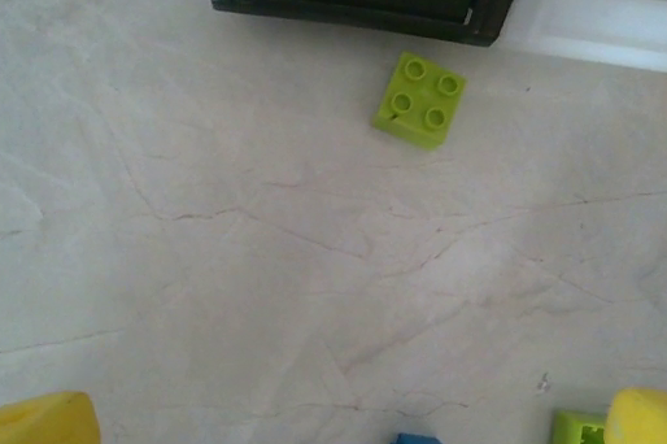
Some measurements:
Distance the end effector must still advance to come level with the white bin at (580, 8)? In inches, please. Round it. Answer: 6 in
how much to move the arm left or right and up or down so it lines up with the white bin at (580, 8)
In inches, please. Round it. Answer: right: 4 in, then up: 2 in
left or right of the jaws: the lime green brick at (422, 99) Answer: right
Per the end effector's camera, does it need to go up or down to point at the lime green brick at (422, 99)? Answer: up
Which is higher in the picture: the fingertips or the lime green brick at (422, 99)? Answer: the lime green brick at (422, 99)
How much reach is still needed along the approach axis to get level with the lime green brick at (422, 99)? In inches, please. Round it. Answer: 6 in
